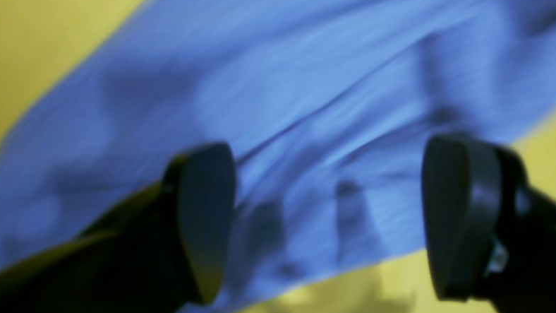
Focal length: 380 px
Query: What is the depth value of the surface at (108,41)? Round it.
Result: Around 10 inches.
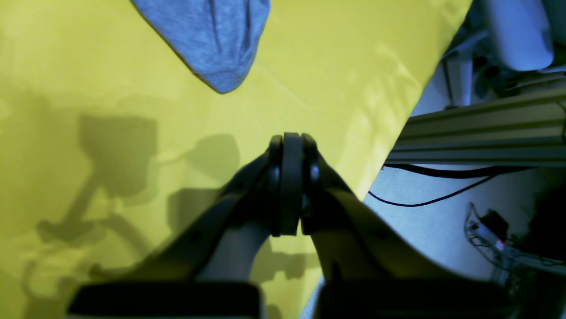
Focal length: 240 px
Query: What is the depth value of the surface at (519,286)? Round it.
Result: Around 58 inches.
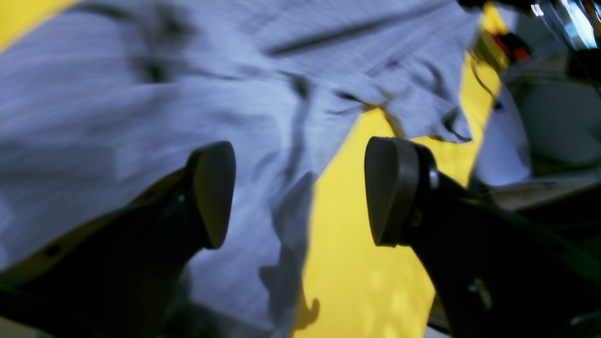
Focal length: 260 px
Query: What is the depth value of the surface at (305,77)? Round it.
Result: Around 9 inches.
